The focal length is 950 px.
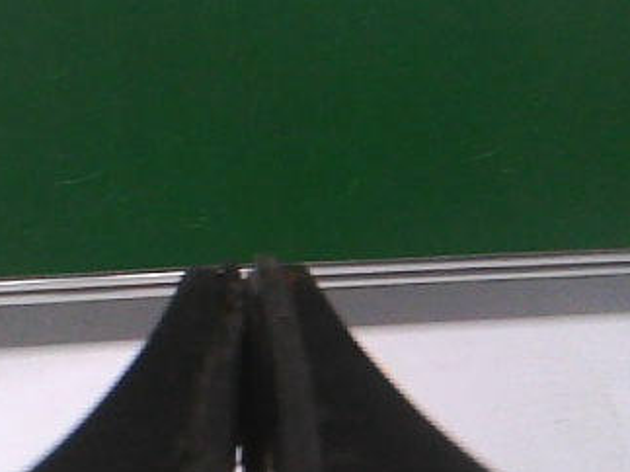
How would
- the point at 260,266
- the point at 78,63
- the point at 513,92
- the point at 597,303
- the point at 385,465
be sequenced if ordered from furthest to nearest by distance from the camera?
the point at 597,303 → the point at 513,92 → the point at 78,63 → the point at 260,266 → the point at 385,465

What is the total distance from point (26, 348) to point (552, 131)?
0.23 m

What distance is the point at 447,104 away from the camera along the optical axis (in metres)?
0.38

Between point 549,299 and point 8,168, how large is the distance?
239mm

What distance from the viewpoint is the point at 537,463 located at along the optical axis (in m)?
0.40

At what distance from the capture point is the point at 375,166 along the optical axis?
0.36 meters

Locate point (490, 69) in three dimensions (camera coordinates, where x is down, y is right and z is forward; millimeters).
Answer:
(-68, 72, 394)

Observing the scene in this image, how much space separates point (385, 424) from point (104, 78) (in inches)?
11.70

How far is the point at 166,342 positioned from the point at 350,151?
0.893ft

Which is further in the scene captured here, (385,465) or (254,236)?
(254,236)

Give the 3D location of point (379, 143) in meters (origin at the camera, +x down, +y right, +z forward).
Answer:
(-0.036, 0.025, 0.370)

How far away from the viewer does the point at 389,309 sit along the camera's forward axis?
419mm

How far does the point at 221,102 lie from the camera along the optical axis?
1.193 ft

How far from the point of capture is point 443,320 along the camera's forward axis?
42.2 cm

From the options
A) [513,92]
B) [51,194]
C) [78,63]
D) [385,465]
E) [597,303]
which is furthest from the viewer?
[597,303]

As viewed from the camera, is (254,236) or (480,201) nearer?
(254,236)

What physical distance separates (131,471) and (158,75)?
0.30 m

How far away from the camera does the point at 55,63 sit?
357 millimetres

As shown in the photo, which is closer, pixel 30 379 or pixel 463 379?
pixel 30 379

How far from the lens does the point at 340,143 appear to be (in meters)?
0.37

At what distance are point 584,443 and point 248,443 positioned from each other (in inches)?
12.90

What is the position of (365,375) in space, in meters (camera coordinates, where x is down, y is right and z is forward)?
(0.013, 0.005, 0.092)

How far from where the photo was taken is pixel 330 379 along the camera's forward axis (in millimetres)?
91
